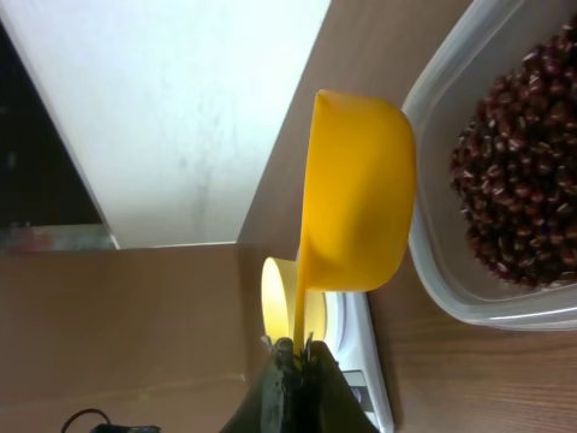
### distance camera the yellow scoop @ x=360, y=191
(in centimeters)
10.7 cm

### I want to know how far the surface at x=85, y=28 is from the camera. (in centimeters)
48.8 cm

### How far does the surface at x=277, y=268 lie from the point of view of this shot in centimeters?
42.2 cm

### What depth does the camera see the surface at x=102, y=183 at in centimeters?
85.7 cm

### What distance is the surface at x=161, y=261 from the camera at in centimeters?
125.6 cm

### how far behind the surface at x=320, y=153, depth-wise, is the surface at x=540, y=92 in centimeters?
4.2 cm

